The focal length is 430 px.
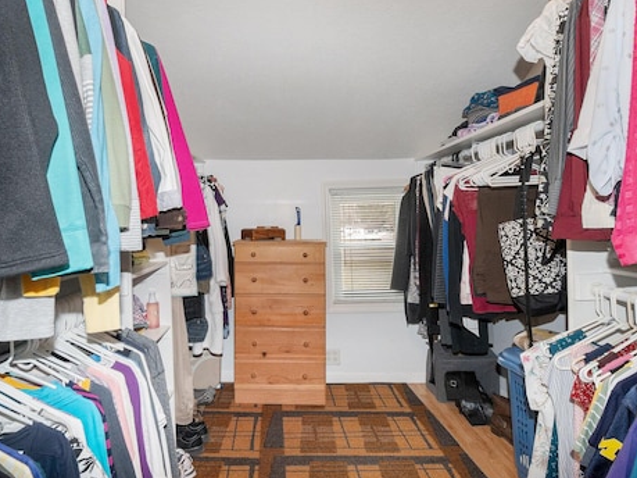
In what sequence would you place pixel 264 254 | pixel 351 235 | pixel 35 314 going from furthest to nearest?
pixel 351 235 > pixel 264 254 > pixel 35 314

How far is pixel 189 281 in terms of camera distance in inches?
90.5

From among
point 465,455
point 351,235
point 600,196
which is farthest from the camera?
point 351,235

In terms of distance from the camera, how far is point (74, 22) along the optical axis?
0.72 metres

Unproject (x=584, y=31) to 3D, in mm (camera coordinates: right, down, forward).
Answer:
(711, -560, 1204)

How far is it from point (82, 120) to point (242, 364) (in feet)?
8.26

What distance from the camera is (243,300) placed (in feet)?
9.55

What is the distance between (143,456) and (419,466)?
1635 millimetres

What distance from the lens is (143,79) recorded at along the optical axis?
39.6 inches

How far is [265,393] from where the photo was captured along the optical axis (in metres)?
2.94

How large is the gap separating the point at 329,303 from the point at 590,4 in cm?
255

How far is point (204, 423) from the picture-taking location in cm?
264

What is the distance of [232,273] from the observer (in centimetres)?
308

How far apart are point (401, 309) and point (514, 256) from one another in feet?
5.39

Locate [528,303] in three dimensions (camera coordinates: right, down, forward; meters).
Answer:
(0.83, 0.26, 1.82)

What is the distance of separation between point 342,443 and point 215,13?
2.34 meters

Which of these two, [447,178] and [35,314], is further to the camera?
[447,178]

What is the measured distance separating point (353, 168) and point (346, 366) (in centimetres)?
154

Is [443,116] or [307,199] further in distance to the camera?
[307,199]

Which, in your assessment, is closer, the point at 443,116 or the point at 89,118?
the point at 89,118

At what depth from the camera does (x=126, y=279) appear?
3.68 feet

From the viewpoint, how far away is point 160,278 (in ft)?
6.18

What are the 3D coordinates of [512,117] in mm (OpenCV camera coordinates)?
(815, -517, 1883)
